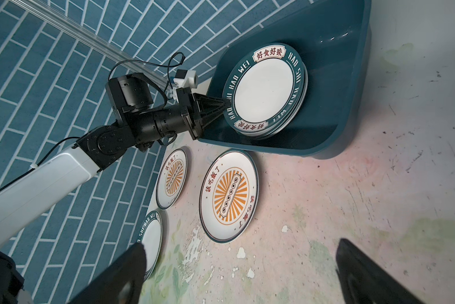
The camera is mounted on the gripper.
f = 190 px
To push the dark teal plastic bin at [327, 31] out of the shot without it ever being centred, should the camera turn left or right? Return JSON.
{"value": "left"}
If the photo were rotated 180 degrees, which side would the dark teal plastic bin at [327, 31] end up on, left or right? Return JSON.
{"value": "left"}
